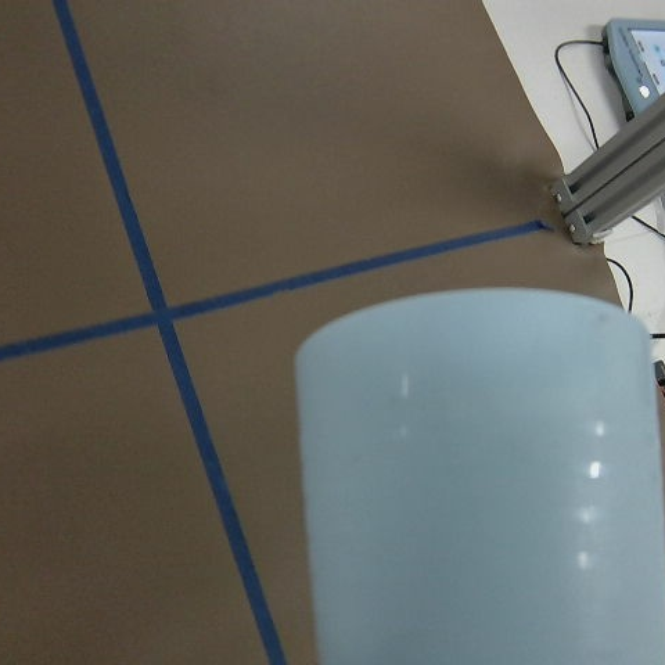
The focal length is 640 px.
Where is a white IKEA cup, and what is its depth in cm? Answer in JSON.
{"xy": [481, 464], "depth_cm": 11.4}
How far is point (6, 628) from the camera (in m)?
0.352
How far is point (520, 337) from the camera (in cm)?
11.9
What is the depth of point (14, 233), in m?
0.392
